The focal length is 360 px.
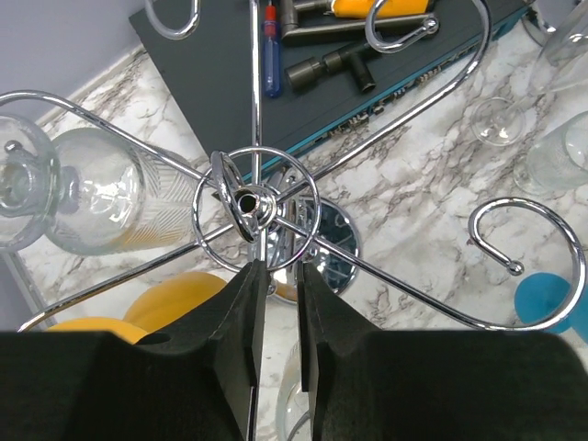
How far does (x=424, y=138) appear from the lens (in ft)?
1.575

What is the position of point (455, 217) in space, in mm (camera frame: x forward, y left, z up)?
(463, -204, 10)

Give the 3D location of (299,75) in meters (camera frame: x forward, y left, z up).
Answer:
(0.429, -0.002, 0.178)

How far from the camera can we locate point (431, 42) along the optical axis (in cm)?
45.0

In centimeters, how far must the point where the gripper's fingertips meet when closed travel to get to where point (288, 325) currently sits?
33.3

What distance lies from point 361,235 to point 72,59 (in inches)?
18.49

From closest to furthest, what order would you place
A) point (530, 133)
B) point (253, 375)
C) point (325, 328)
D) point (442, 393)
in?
point (442, 393) → point (325, 328) → point (253, 375) → point (530, 133)

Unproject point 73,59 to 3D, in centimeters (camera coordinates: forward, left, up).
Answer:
(50.0, 31.4, 23.3)

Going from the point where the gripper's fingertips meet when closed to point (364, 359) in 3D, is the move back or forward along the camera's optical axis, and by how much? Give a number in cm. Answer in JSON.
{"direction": "back", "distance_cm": 11.1}

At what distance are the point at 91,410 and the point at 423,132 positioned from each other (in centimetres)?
50.6

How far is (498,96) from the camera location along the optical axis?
47.8cm

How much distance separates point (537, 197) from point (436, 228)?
0.135m

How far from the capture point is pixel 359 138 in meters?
0.488

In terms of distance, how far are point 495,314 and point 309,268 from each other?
0.404m

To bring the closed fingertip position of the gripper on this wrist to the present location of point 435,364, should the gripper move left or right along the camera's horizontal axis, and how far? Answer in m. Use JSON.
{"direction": "right", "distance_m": 0.019}

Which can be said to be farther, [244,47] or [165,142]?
[165,142]

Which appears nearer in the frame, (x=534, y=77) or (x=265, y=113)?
(x=534, y=77)

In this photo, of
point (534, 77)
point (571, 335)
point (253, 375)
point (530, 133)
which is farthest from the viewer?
point (530, 133)

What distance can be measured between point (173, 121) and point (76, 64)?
0.523 feet

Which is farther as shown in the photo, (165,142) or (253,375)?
(165,142)

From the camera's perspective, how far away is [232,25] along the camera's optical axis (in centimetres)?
47.8

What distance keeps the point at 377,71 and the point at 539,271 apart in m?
0.323

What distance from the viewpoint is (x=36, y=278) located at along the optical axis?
502mm

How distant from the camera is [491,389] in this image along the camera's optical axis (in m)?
0.031

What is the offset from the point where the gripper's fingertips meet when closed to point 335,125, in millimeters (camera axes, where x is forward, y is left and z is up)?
(302, -55, 144)

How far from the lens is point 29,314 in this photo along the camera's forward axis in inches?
20.01

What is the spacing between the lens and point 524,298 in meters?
0.434
